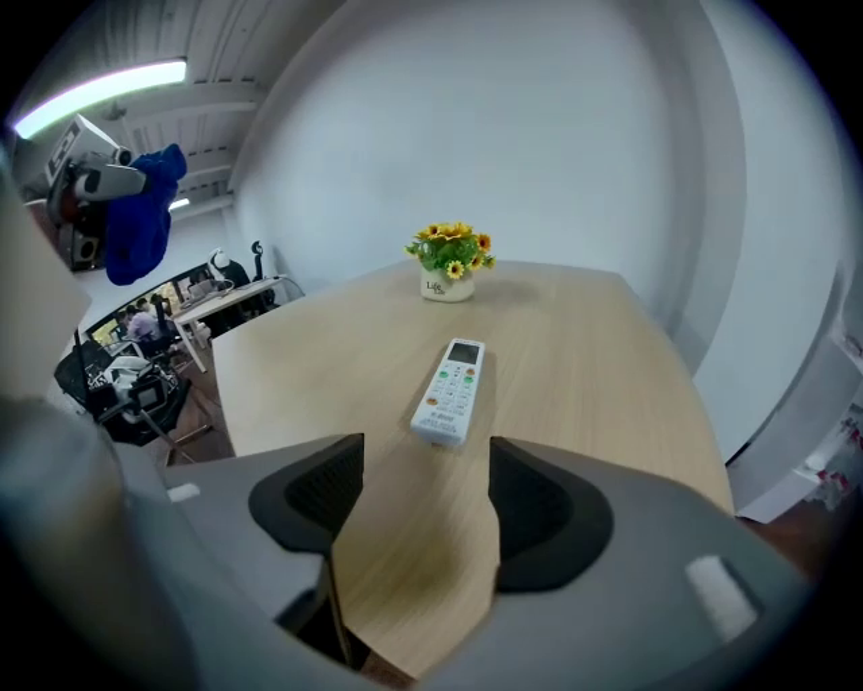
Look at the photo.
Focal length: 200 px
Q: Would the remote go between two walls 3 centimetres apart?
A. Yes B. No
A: B
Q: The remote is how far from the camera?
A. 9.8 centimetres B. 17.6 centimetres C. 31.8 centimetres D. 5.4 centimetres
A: B
